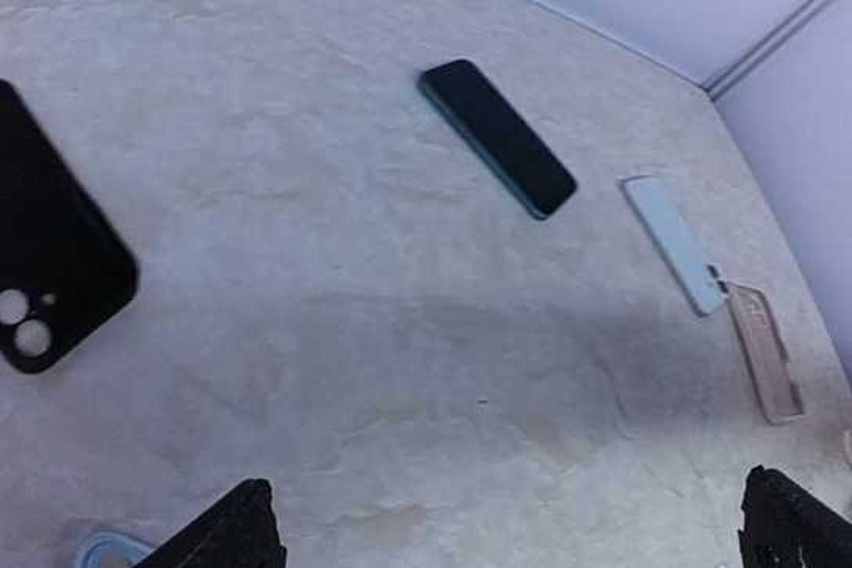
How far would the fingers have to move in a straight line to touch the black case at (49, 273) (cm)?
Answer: 22.1
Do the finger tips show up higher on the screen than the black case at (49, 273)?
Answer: No.
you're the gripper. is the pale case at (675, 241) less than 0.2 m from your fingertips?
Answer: No.
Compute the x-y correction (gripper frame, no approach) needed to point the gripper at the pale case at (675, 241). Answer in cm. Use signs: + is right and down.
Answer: [16.4, 13.8]
